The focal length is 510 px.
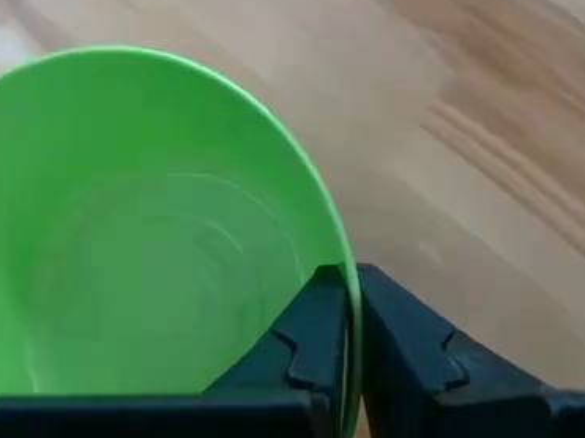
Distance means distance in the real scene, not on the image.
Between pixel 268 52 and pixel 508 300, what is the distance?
10.7cm

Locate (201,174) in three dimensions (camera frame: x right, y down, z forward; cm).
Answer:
(-2.4, -1.2, 13.2)

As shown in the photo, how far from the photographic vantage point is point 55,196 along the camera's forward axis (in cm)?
13.1

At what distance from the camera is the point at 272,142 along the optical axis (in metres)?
0.11

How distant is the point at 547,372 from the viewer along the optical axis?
0.14 m

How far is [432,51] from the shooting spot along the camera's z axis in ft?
0.53

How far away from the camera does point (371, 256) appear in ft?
0.49

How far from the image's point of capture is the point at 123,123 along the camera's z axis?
0.12 meters

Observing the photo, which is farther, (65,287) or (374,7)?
(374,7)

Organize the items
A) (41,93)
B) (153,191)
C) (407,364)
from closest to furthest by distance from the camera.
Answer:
(407,364) < (41,93) < (153,191)

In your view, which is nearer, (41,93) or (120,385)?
(41,93)

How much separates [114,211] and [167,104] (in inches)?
1.42

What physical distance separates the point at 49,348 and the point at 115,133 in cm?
6.0

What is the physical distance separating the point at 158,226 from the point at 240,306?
1.19 inches

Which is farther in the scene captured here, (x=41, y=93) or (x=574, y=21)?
(x=574, y=21)

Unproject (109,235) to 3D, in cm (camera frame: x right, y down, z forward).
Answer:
(-4.9, 0.4, 13.7)

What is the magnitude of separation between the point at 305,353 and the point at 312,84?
0.12 metres

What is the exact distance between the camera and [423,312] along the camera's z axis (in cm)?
8.2

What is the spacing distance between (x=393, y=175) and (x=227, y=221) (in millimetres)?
53

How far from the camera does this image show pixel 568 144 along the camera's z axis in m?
0.15

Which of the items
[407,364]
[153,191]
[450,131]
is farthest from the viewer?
[450,131]

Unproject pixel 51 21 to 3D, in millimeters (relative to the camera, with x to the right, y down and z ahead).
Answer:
(-88, -72, 184)

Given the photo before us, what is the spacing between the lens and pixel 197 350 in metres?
0.14
